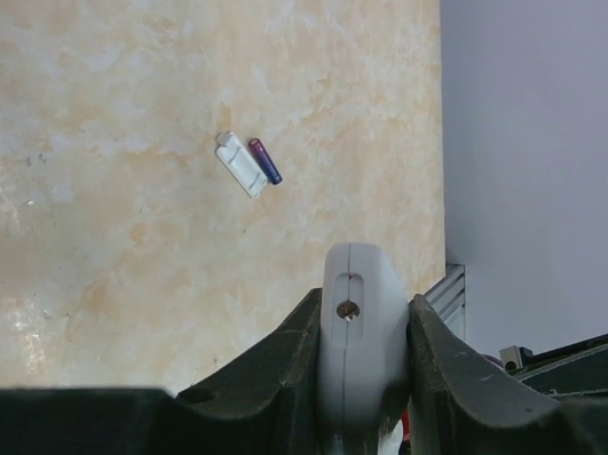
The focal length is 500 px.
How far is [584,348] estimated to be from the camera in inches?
6.77

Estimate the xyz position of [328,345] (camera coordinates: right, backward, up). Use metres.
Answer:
(0.005, -0.107, -0.026)

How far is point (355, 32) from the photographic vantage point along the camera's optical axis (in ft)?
1.708

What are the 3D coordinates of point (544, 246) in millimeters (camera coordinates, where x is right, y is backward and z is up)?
(376, -733, -29)

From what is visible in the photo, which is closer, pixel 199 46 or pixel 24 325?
pixel 24 325

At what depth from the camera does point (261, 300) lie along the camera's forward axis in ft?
1.438

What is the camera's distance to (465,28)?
2.368 feet

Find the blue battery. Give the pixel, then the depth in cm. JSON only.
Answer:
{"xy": [265, 159], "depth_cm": 42.1}

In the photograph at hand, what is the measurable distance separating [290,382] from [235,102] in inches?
13.48

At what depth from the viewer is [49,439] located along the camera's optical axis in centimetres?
3.4

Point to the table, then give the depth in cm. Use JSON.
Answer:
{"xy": [45, 138], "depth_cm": 29.0}

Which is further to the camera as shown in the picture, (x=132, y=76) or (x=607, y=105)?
(x=607, y=105)

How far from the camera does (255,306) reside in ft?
1.422

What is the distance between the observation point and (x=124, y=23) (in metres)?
0.321

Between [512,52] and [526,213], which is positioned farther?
[526,213]

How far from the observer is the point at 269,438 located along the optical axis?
6.1cm

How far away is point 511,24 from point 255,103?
469mm

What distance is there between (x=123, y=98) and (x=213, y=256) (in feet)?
0.427

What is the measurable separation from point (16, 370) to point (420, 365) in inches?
10.57
